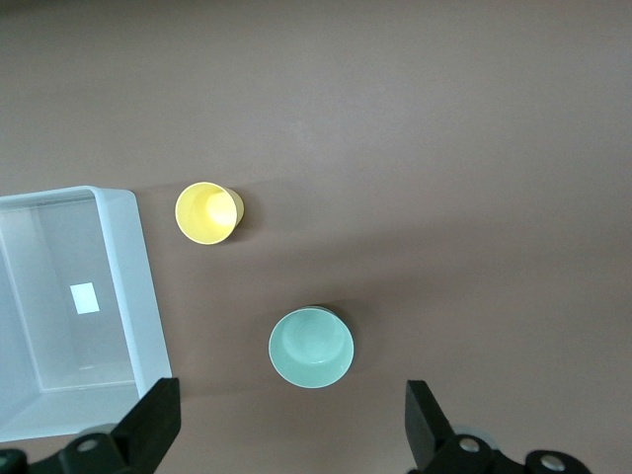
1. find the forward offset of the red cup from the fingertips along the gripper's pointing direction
red cup not found
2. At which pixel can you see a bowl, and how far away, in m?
(312, 347), 0.581 m
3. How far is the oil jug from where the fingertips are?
not in view
